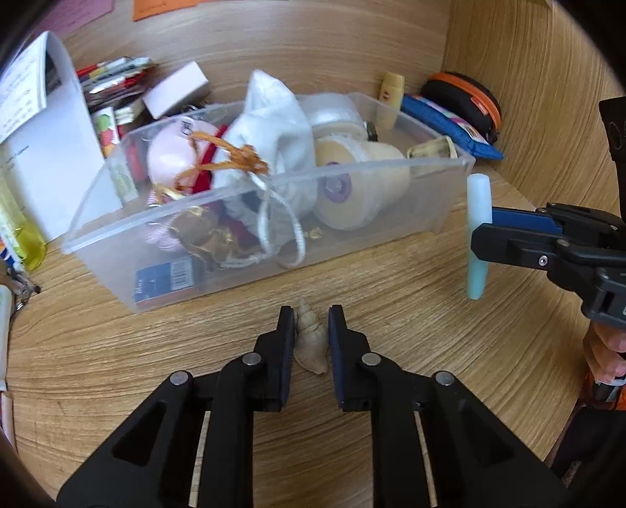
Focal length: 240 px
Input: camera to the beige spiral seashell at [311, 344] distance pls
Output: That's 0.120 meters.
Input: camera to the white drawstring pouch at [270, 132] distance pls
Output: That's 0.105 meters.
Input: camera to pixel [387, 96] distance pls
Output: That's 0.320 meters.
Input: camera to pixel [301, 172] distance pls
Output: That's 0.095 meters.
Input: camera to pixel [289, 252] distance pls
Output: That's 0.132 meters.
